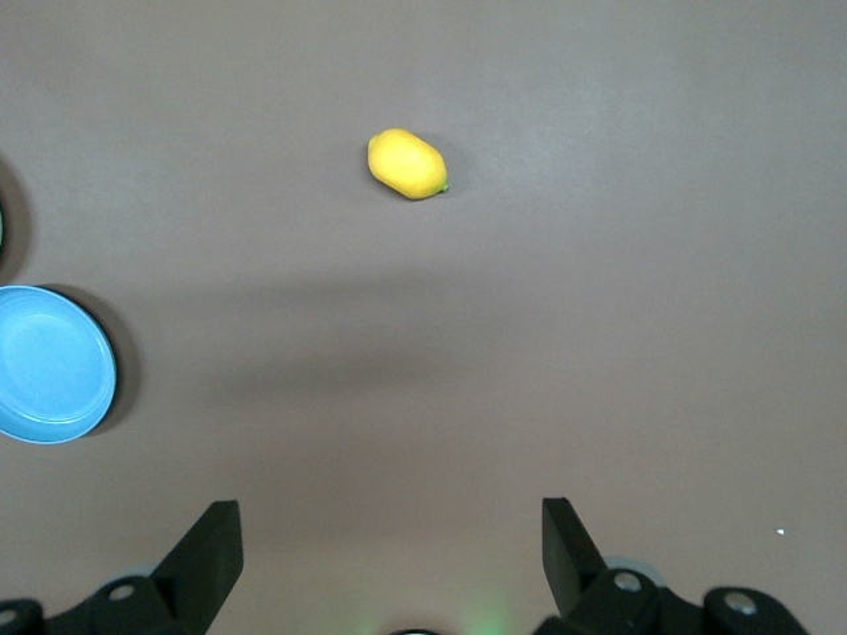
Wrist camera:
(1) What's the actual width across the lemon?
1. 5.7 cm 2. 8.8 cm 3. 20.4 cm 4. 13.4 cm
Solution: 1
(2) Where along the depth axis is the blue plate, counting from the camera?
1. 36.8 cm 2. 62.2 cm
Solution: 2
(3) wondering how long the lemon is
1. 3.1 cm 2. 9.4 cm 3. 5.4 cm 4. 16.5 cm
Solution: 2
